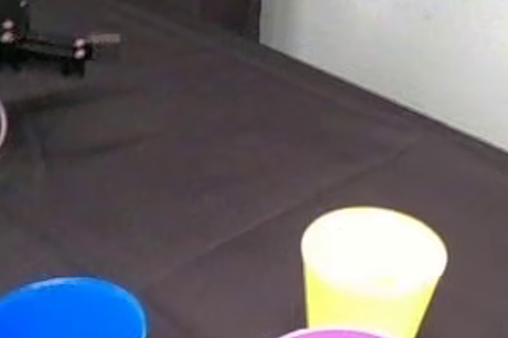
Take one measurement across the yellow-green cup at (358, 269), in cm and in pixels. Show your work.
Real span: about 5.8 cm
Opposite edges: (303, 260), (438, 282)
Span in pixels = sqrt((438 - 303)^2 + (282 - 260)^2) = 137 px
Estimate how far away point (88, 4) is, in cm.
79.2
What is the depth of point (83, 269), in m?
0.40
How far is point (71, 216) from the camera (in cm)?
44.3
